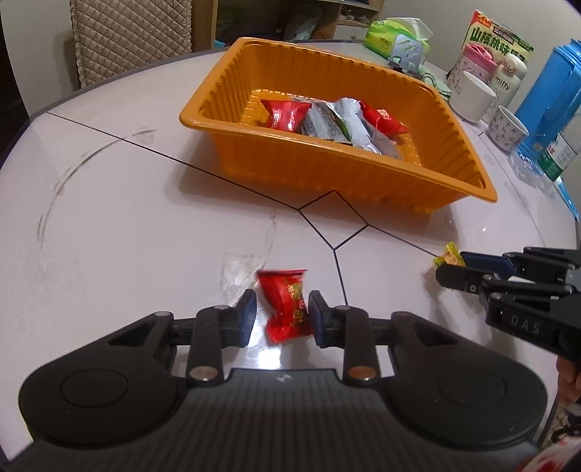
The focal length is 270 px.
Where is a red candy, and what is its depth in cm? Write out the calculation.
Location: (287, 307)
Opposite edges: (280, 269), (287, 341)
Apparent size = sqrt((287 - 280)^2 + (341 - 269)^2) = 72 px
Actual size ≈ 4.4 cm
Distance = focal length * actual size / apparent size = 270 * 4.4 / 72 = 16.5 cm
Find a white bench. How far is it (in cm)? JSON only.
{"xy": [127, 218], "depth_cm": 19.3}
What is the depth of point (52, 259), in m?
0.159
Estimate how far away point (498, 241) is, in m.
0.256
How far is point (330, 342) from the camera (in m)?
0.097
